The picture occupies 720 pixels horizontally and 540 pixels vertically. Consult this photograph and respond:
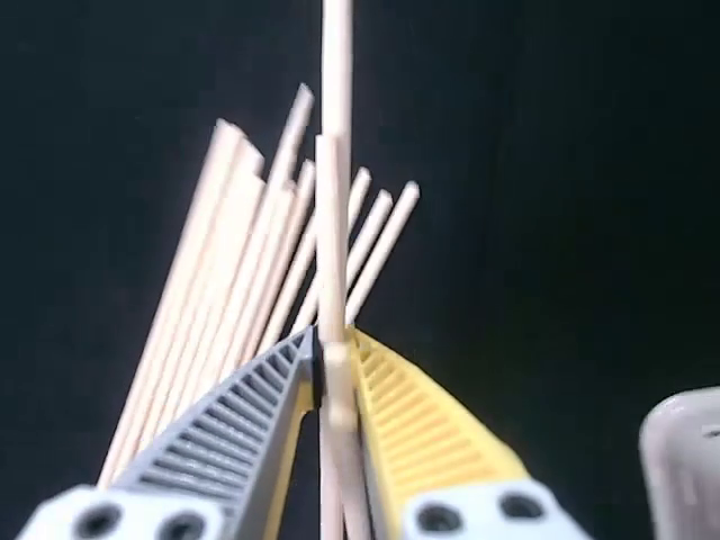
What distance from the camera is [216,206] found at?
22.7 centimetres

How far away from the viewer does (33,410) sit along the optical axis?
0.240m

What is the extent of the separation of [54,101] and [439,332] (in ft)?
0.667

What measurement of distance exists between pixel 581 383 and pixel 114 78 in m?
0.240

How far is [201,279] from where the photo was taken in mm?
229

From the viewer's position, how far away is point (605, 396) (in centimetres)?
20.5

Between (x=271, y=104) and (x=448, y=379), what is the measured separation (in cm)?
14.0

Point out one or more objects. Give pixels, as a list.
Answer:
- chopstick (335, 203)

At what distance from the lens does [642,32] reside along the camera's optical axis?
0.201 metres

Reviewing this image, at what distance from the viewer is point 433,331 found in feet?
0.703

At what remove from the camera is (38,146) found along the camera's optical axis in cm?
23.9

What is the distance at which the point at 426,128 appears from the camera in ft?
0.700

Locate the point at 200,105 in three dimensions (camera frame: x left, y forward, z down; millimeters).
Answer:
(65, 227, -71)

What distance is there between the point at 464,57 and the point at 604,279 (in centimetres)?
10.6

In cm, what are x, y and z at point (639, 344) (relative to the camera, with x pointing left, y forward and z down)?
(-11.5, 20.3, 3.2)
